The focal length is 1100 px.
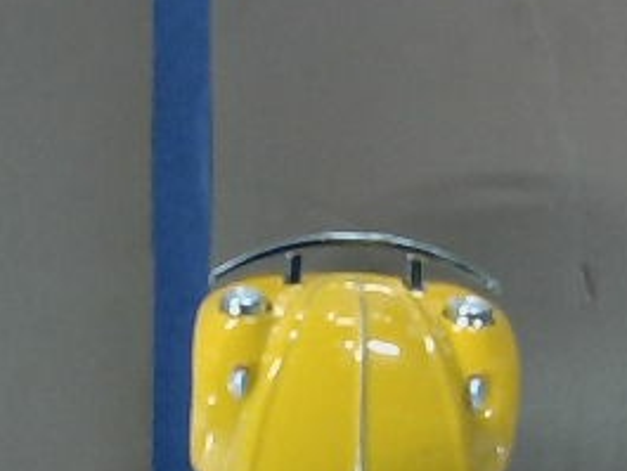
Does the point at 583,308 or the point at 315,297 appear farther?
the point at 583,308

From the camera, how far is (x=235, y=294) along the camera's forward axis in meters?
0.158

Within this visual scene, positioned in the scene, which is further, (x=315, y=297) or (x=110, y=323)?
(x=110, y=323)

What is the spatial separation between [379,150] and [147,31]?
0.047 metres

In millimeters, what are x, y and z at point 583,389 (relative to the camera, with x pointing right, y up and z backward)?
(49, -28, -203)

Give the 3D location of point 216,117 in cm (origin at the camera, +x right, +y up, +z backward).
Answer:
(-1.8, 2.1, -20.0)

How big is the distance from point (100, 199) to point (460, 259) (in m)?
0.066

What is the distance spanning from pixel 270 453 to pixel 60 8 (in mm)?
97

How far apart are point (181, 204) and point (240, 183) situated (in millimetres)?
11

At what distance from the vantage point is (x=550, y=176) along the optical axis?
203 millimetres

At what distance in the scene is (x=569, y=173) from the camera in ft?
0.667

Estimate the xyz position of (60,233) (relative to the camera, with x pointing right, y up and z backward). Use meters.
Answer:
(-0.046, 0.000, -0.198)

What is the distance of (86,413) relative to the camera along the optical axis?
198 mm

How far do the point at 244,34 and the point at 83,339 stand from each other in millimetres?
63

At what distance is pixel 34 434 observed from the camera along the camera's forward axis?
19.7 cm

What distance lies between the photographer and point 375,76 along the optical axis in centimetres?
20.2

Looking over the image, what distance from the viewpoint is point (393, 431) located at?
0.476 feet

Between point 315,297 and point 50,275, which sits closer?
point 315,297

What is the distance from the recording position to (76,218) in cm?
19.8

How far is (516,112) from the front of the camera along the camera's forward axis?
0.203 meters
